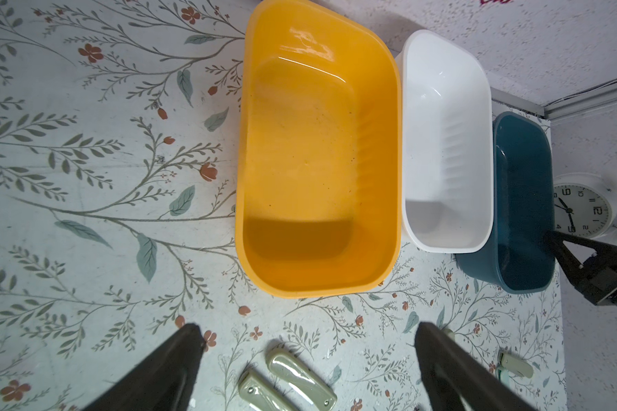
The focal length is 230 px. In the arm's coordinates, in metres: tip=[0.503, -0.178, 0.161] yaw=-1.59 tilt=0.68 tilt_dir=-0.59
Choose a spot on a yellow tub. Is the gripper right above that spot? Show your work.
Yellow tub: at (320, 185)
Where the gripper would land: (268, 286)
Offset right in the picture ≈ 0.069 m
Offset up in the picture ≈ 0.085 m
Picture right, in the arm's axes = (cos(yaw), sin(yaw)) = (cos(-1.59), sin(-1.59)) = (-0.019, -1.000)
Picture up, in the arm's axes = (-sin(yaw), cos(yaw)) = (1.000, -0.019)
Move = offset right × picture right + offset up × picture up = 0.069 × (-0.019, -1.000) + 0.085 × (1.000, -0.019) = (0.084, -0.071) m
Target = tip + move = (0.503, -0.178) + (0.084, -0.071) = (0.587, -0.249) m
Length of the move = √(0.084² + (-0.071)²) = 0.110 m
Lined up (within 0.02 m)? 0.110 ≥ 0.02, so no
